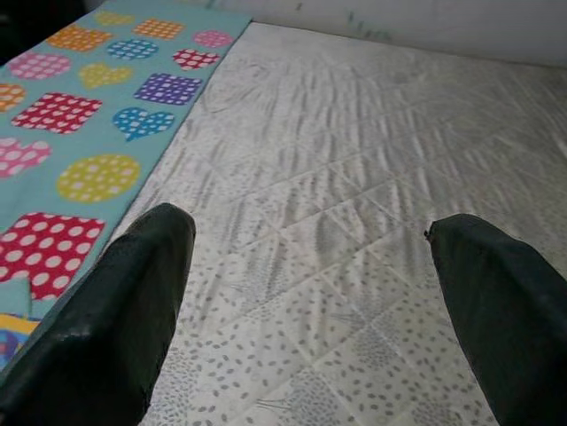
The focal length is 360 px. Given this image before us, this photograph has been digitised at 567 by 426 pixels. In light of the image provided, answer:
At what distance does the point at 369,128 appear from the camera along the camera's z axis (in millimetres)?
838

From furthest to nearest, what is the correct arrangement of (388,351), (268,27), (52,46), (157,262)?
(268,27)
(52,46)
(388,351)
(157,262)

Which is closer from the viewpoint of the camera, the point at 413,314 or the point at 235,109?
the point at 413,314

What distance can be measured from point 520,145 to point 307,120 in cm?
52.1

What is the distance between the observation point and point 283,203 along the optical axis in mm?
627

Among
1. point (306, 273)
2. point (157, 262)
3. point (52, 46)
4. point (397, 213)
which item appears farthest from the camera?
point (52, 46)

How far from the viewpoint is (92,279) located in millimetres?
63

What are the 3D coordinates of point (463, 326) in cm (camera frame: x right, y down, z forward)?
(4.3, 2.8, 8.7)

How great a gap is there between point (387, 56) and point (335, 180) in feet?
2.367

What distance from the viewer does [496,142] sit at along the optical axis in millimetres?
870

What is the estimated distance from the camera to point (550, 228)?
666 millimetres

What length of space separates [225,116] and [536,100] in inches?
36.30

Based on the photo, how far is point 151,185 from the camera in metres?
0.628

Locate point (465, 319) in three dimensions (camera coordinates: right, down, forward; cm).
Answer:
(4.3, 2.6, 8.6)

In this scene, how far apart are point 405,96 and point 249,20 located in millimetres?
619

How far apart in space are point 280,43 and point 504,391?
1222 mm

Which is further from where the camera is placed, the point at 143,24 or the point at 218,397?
the point at 143,24

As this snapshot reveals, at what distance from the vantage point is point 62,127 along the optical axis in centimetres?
71.9

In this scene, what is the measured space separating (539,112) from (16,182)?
1257mm

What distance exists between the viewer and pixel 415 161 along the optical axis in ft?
2.500

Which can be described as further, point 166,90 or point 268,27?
point 268,27

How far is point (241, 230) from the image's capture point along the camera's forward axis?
57.4 centimetres

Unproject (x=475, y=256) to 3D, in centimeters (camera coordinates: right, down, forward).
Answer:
(4.3, 1.0, 8.1)
